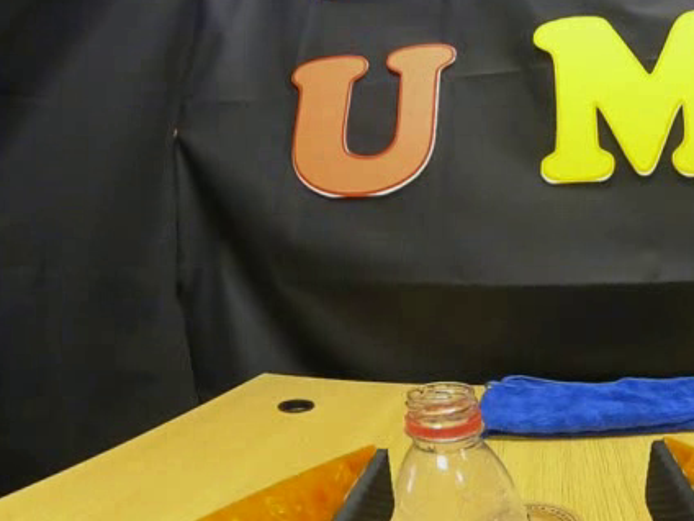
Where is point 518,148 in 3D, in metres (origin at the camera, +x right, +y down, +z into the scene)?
(0.240, -0.185, 0.707)

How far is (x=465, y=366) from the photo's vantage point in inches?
30.12

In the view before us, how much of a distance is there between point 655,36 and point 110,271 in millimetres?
979

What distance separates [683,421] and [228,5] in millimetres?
1180

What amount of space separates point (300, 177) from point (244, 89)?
25.6 centimetres

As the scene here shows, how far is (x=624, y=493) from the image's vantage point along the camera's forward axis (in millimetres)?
368

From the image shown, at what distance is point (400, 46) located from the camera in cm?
83.1

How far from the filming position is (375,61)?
0.85 meters

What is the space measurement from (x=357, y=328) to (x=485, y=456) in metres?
0.66

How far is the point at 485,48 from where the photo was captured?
2.458ft

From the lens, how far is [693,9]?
0.58 meters

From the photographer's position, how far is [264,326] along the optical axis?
0.94 meters

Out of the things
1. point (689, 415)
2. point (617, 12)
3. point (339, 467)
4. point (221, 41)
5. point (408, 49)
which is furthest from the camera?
point (221, 41)

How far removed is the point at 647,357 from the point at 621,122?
0.39 metres

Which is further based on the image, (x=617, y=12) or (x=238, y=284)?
(x=238, y=284)

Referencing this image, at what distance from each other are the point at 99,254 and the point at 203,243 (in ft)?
0.68

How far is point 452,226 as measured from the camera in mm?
747

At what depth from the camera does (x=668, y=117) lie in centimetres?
59.7

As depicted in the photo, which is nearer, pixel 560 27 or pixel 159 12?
pixel 560 27

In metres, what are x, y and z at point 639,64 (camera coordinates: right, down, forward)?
(0.402, -0.328, 0.618)

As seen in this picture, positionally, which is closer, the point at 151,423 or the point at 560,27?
the point at 560,27

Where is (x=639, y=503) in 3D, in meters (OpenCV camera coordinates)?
(0.223, 0.240, 0.345)

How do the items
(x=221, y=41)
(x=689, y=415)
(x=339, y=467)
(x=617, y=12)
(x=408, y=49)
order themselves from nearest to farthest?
(x=339, y=467) → (x=689, y=415) → (x=617, y=12) → (x=408, y=49) → (x=221, y=41)
